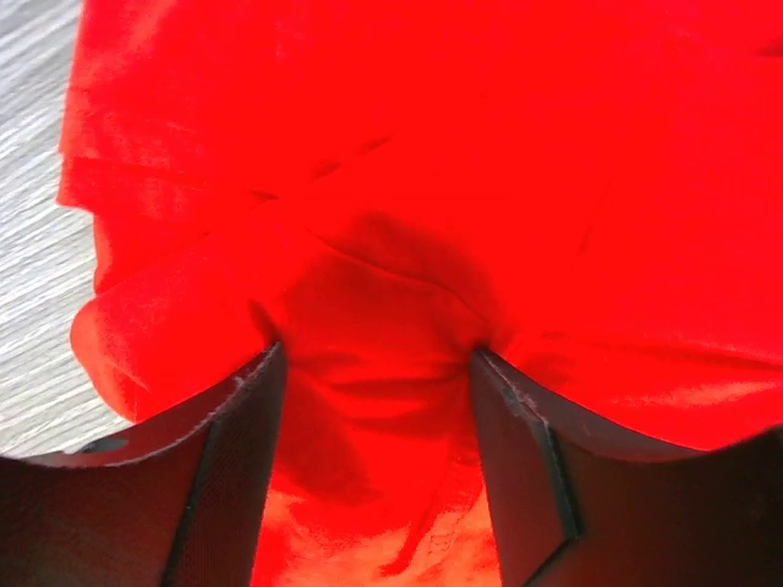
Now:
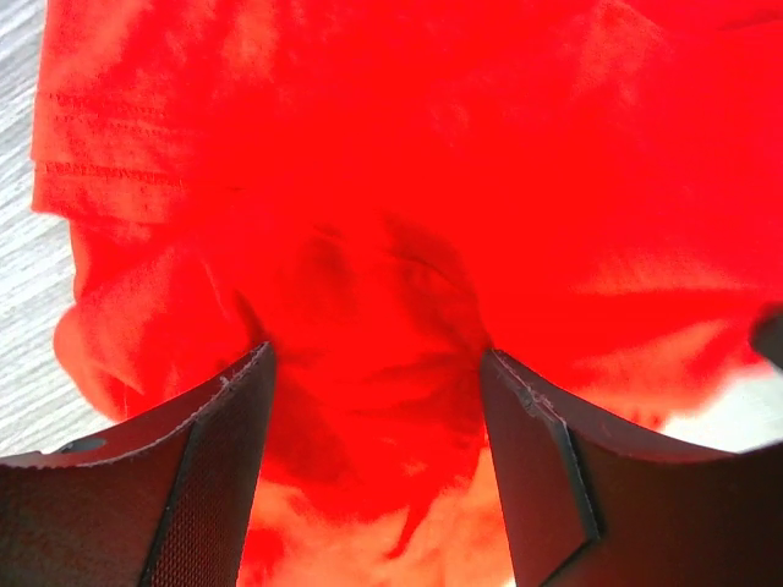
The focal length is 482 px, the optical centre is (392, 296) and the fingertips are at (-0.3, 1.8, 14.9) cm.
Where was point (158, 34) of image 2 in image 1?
[192, 33]
